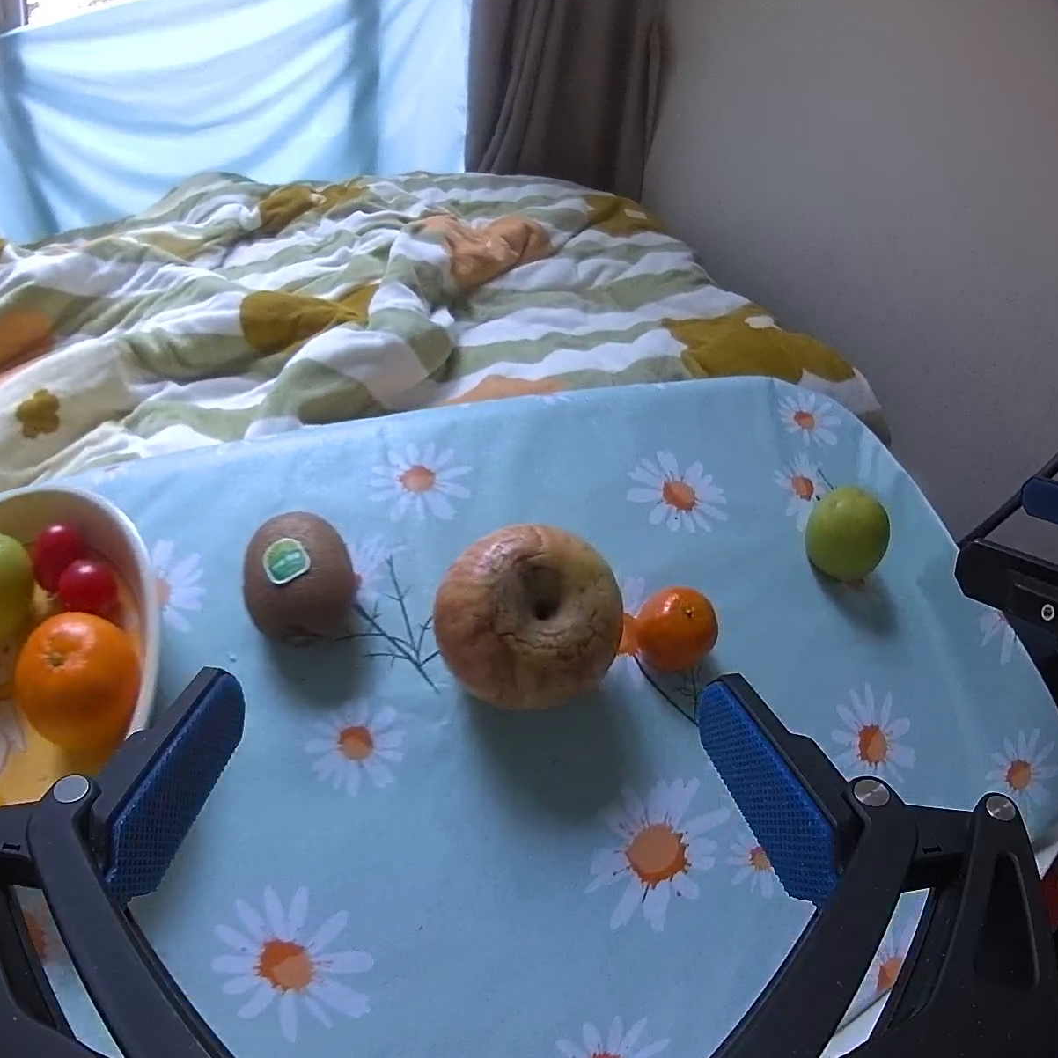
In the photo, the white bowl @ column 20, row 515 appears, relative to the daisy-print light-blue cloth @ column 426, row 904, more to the left.
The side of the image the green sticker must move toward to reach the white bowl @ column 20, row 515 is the left.
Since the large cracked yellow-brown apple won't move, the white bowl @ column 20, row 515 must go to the right in the image to meet it.
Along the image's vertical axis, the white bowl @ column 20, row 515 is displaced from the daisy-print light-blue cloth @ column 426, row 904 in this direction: up.
